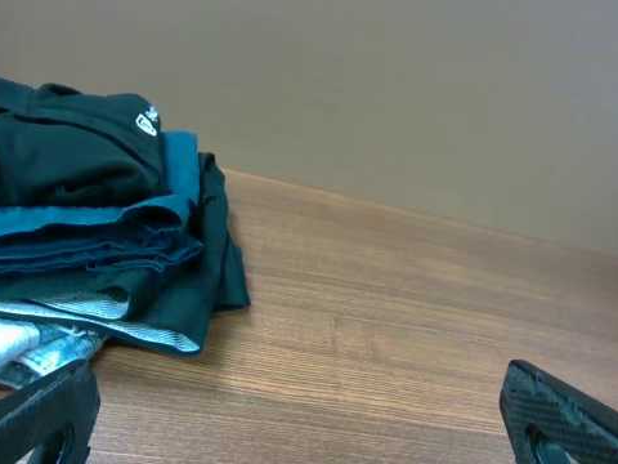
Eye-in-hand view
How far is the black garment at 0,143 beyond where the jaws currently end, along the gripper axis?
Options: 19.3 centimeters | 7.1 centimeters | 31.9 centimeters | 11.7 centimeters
19.3 centimeters
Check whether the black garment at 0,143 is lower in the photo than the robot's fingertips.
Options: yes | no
no
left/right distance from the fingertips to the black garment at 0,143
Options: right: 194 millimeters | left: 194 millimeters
left: 194 millimeters
